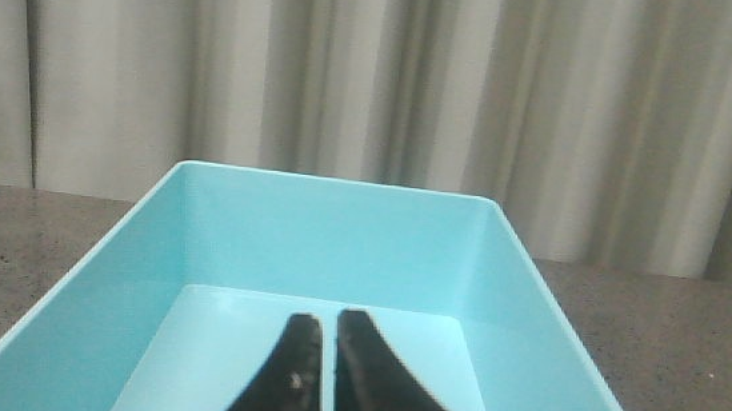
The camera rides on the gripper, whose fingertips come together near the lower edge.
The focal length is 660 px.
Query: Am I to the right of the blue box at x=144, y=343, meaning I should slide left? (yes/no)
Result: yes
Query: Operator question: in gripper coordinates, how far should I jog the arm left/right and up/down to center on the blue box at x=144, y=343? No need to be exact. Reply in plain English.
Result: You'd move 12 cm left and 16 cm down.
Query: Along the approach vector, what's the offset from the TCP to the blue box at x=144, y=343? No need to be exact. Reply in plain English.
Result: 28 cm in the pointing direction.
